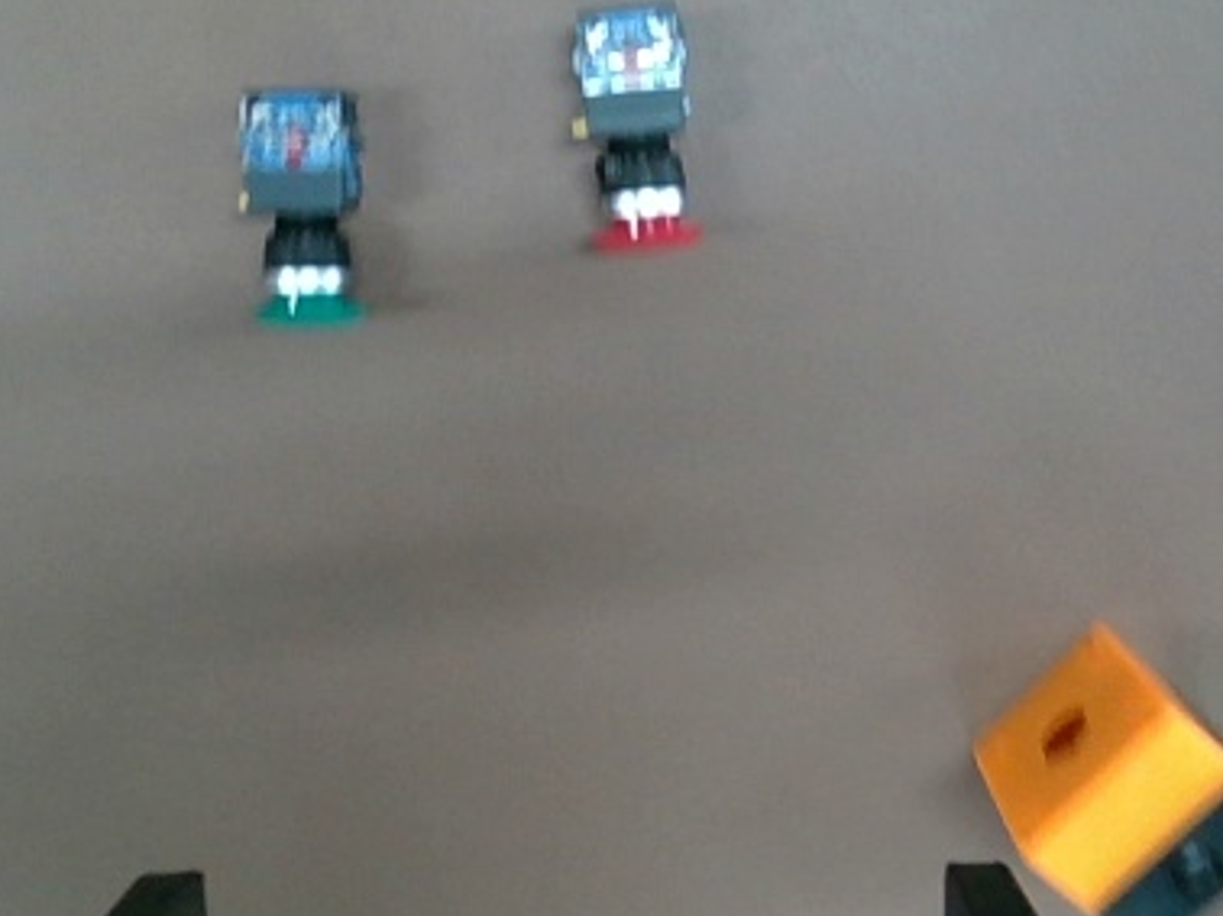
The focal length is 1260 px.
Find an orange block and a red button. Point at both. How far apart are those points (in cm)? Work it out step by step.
Orange block: at (1111, 775), depth ≈ 41.6 cm
Red button: at (645, 140), depth ≈ 42.0 cm
Offset across the image ≈ 26.3 cm
Depth offset = 42.0 - 41.6 = 0.4 cm
Straight-line distance = √(offset across the image² + depth offset²) = √(26.3² + 0.4²) = 26.3 cm
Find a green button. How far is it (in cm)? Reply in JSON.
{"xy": [305, 202], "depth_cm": 41.9}
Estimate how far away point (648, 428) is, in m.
0.46
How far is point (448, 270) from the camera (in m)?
0.45
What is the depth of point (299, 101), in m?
0.41
